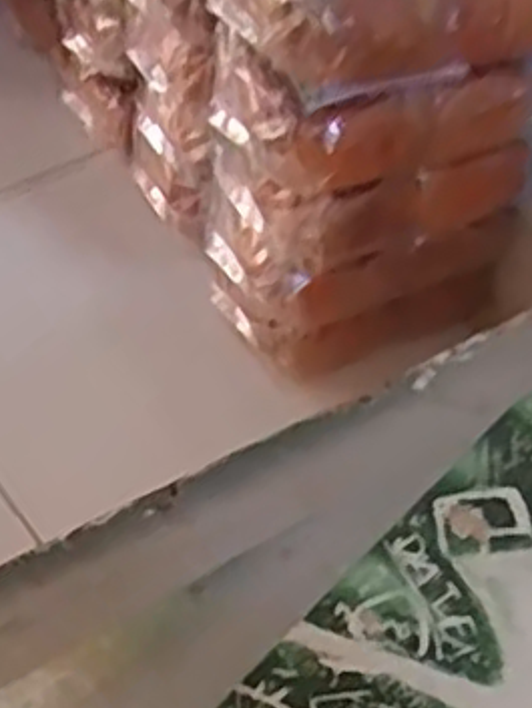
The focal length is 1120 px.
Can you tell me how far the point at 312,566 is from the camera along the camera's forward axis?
0.514m

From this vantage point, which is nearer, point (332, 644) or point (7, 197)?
point (332, 644)

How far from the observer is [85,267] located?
93.5cm

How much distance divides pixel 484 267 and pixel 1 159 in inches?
19.64

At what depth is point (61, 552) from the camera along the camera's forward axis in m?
0.517

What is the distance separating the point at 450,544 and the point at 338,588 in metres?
0.058

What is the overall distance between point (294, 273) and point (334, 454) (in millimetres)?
209

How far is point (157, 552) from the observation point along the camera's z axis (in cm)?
51.6

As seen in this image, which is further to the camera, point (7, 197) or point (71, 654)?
point (7, 197)

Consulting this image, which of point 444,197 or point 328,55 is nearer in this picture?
point 328,55

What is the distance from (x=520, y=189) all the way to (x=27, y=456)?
0.453 metres

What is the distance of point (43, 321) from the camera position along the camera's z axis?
0.935 m

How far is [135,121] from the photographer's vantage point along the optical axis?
932 millimetres

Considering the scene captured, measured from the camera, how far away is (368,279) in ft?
2.513

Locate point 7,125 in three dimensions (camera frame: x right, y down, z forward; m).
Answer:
(-0.249, -0.217, 1.085)

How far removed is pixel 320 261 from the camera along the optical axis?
0.721m

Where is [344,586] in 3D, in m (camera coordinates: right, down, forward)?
(0.036, 0.107, 0.508)

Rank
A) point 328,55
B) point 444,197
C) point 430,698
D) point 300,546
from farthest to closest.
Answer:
point 444,197, point 328,55, point 300,546, point 430,698

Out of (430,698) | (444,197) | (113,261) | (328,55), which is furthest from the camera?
(113,261)

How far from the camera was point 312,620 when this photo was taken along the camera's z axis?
1.629ft

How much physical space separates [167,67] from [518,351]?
354 mm

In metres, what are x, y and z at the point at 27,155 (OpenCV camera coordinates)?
(-0.227, -0.186, 1.070)

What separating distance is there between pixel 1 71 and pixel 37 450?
1.271 ft
